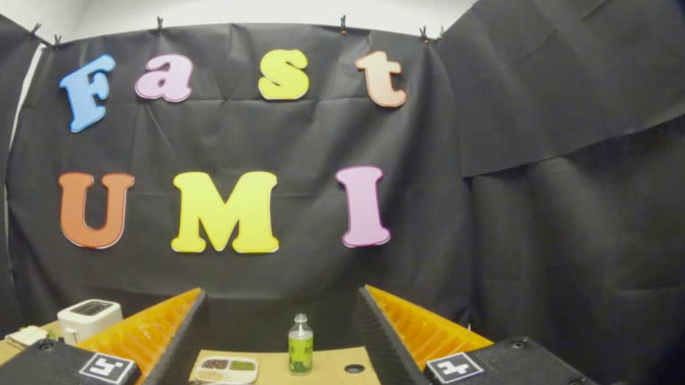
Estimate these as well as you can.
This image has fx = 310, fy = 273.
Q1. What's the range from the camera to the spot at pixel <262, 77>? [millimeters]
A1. 1108 millimeters

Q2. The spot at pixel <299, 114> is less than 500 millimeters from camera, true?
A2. No

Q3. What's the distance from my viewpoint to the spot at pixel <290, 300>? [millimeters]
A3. 967 millimeters

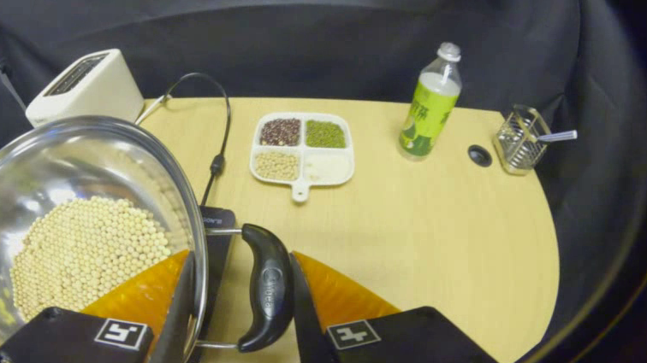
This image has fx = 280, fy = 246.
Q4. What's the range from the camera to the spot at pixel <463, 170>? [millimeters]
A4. 461 millimeters

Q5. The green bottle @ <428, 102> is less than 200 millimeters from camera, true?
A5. No

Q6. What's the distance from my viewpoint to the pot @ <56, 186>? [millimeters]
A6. 166 millimeters

